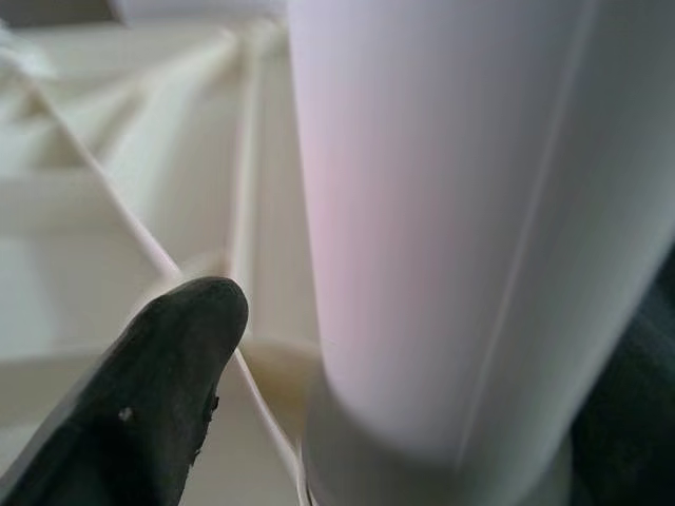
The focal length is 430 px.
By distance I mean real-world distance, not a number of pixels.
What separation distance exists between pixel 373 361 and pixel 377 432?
12mm

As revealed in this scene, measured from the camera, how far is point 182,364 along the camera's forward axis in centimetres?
6.7

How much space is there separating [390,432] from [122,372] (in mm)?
39

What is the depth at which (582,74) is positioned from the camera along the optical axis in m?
0.038

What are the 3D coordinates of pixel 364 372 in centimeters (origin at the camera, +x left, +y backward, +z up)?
(-0.4, -6.1, -1.8)

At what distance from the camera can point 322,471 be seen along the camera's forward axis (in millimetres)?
72

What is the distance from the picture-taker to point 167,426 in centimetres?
6.4

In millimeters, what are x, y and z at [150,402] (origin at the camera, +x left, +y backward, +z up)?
(27, -61, -22)

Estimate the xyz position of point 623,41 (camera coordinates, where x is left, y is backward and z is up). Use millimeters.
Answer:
(-24, -36, 18)

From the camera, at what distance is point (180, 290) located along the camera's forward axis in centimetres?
8.3

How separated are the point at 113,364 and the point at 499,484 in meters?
0.058

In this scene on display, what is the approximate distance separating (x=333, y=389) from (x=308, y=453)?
0.017m

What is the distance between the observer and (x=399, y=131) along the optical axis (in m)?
0.047

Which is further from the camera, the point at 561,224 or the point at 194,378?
the point at 194,378

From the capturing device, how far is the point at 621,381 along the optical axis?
0.060 m

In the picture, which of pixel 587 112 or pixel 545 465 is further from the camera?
pixel 545 465

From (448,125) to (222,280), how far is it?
67mm

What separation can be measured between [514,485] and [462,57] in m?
0.058

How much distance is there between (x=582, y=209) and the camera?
4.5cm

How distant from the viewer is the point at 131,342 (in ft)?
0.212

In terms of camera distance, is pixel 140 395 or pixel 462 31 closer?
pixel 462 31
